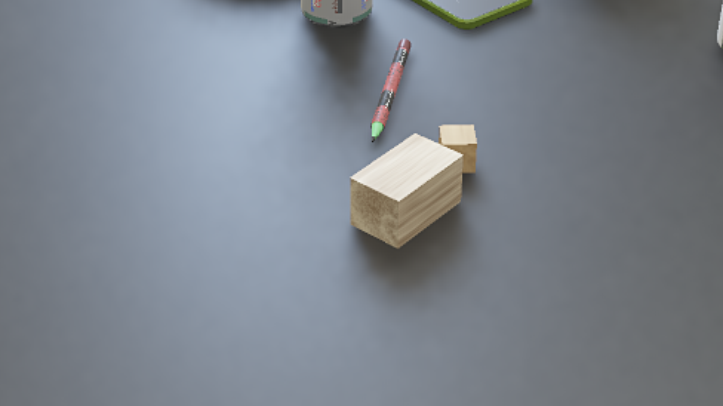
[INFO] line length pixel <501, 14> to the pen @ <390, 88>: 0.140m
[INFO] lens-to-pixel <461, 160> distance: 0.826m
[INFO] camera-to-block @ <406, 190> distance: 0.796m
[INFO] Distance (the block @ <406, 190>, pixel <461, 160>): 0.048m
